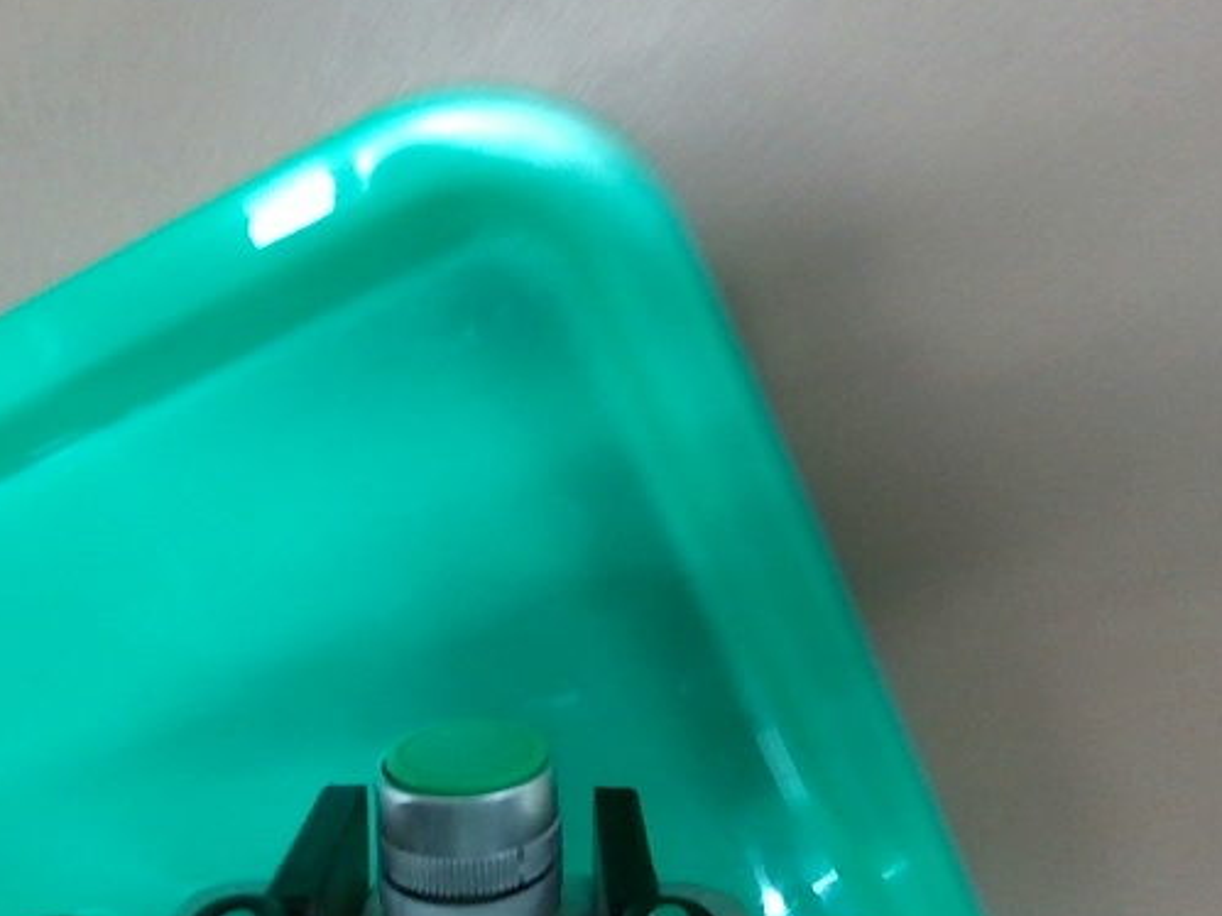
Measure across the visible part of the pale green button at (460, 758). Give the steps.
True size ≈ 2.4 cm
Opposite edges: (388, 758), (547, 758)
Apparent size = 547 − 388 = 159 px
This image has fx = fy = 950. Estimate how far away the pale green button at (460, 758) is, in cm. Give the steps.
Distance from the camera = focal length × true size ÷ apparent size = 950 × 2.4 ÷ 159 = 14.3 cm
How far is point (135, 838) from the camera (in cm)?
22.7
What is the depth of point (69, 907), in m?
0.23
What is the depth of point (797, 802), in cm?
21.5
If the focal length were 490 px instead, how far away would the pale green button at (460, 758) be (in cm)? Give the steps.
Distance from the camera = focal length × true size ÷ apparent size = 490 × 2.4 ÷ 159 = 7.4 cm
